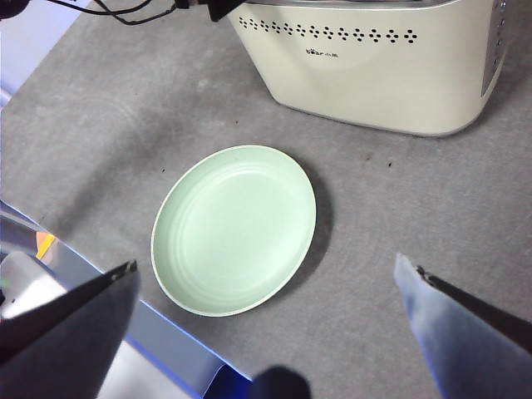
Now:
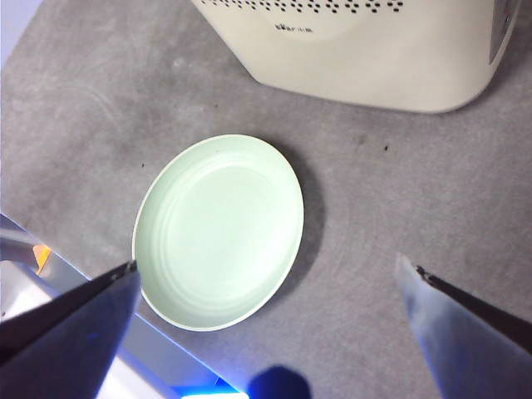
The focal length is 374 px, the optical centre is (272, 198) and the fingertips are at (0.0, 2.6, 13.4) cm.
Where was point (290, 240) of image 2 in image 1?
[301, 240]
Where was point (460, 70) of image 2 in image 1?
[458, 98]
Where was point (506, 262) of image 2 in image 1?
[492, 263]
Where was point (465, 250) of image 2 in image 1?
[458, 253]
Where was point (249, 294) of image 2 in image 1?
[260, 286]
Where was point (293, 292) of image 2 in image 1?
[301, 286]
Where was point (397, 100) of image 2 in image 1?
[402, 122]
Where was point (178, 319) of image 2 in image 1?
[192, 306]
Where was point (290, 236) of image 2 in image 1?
[301, 236]
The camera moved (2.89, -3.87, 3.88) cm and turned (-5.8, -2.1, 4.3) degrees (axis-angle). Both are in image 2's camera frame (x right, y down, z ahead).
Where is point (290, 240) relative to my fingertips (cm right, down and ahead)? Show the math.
Match in image 1: (301, 240)
Lens distortion: small
With the camera's turn undone = (301, 240) rotated by (5.8, 2.1, -4.3) degrees = (316, 199)
Disparity in y = 199 - 240 = -41 px
Pixels from centre = 199 - 198 = 1 px
Depth = (focal length * move down - pixels from centre * move ahead) / disparity = (374 * (-3.87) - 1 * 3.88) / (-41) = (-1447.38 - 3.88) / (-41) = -1451.26 / (-41) = 35.4 cm
Right of the camera = (x - centre x) * depth / focal length = (290 - 272) * 35.4 / 374 = 1.7 cm
Down from the camera = (y - centre y) * depth / focal length = (240 - 198) * 35.4 / 374 = 4.0 cm
From the fingertips = (right, down, depth) - fingertips = (1.7, 4.0, 35.4) - (0.0, 2.6, 13.4) = (1.7, 1.4, 22.0) cm
Would the fingertips close on that exact spot? no
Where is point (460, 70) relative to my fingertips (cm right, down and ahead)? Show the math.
Match in image 1: (458, 98)
Lens distortion: small
With the camera's turn undone = (458, 98) rotated by (5.8, 2.1, -4.3) degrees = (472, 39)
Disparity in y = 39 - 70 = -31 px
Pixels from centre = 39 - 198 = -159 px
Depth = (focal length * move down - pixels from centre * move ahead) / disparity = (374 * (-3.87) - (-159) * 3.88) / (-31) = (-1447.38 - (-616.92)) / (-31) = -830.46 / (-31) = 26.8 cm
Right of the camera = (x - centre x) * depth / focal length = (460 - 272) * 26.8 / 374 = 13.5 cm
Down from the camera = (y - centre y) * depth / focal length = (70 - 198) * 26.8 / 374 = -9.2 cm
From the fingertips = (right, down, depth) - fingertips = (13.5, -9.2, 26.8) - (0.0, 2.6, 13.4) = (13.5, -11.8, 13.4) cm
Would the fingertips close on that exact spot? no
